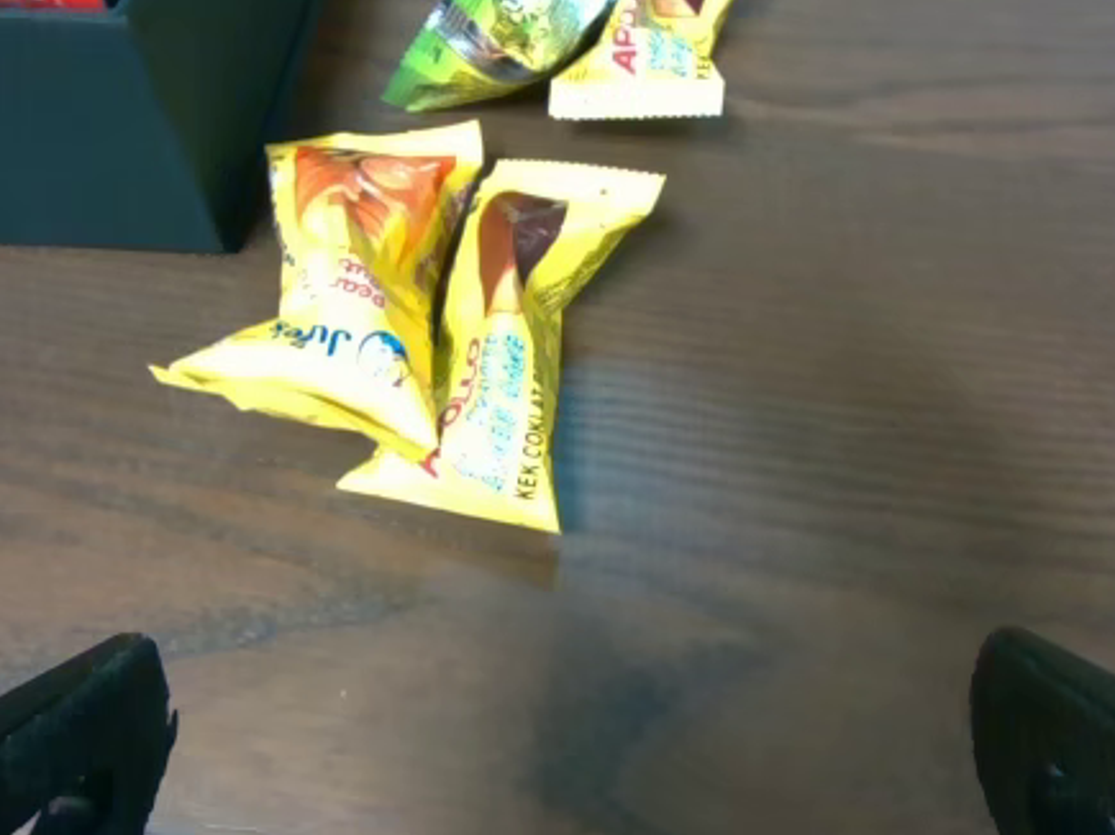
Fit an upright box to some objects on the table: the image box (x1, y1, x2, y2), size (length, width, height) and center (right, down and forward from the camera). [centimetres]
- yellow snack packet: [151, 120, 482, 458], [10.6, 6.0, 3.8], [-5.2, -4.0, 21.9] cm
- yellow snack packet: [338, 161, 664, 533], [10.1, 4.7, 3.0], [-0.9, -2.0, 21.4] cm

